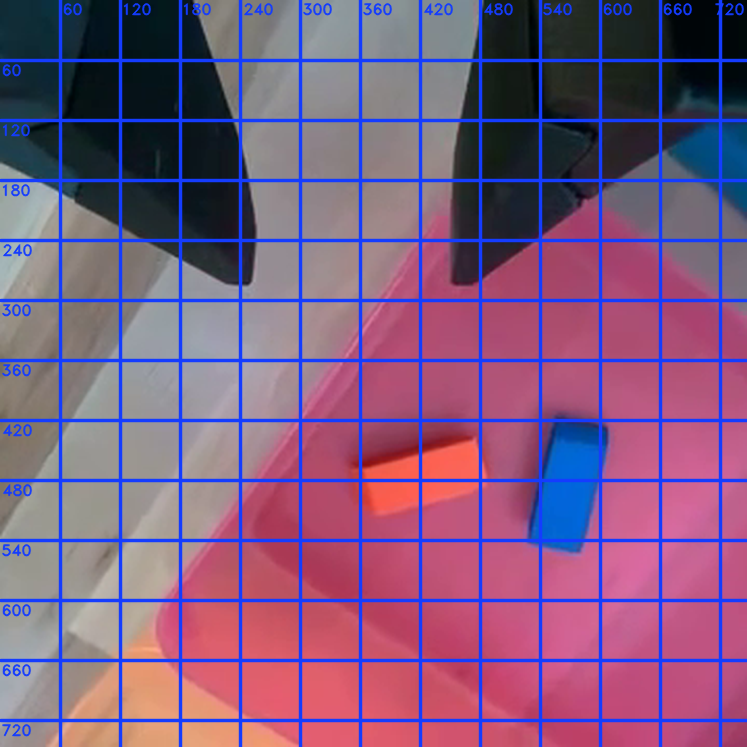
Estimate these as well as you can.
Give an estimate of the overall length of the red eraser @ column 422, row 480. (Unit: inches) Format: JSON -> {"value_in": 1.9}
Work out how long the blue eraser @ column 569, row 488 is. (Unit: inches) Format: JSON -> {"value_in": 1.9}
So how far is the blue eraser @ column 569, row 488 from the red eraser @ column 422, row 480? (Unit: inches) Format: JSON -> {"value_in": 2.2}
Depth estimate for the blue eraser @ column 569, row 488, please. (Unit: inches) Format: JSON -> {"value_in": 9.8}
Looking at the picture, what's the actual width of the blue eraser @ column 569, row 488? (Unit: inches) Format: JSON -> {"value_in": 0.9}
